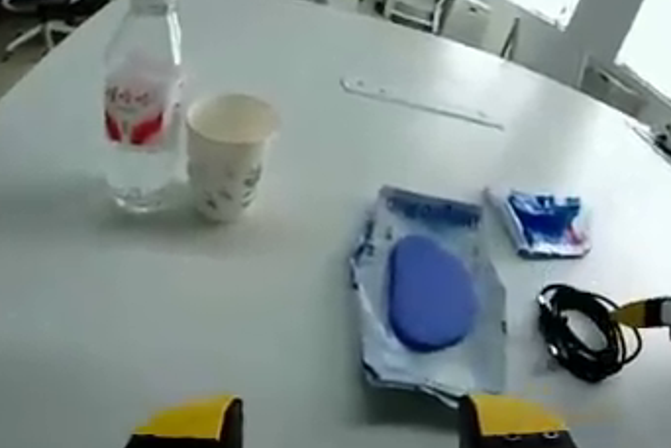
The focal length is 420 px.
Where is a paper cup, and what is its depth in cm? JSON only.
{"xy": [224, 193], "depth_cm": 27.9}
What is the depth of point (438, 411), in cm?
23.5
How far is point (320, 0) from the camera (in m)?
1.101
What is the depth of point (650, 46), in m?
2.135
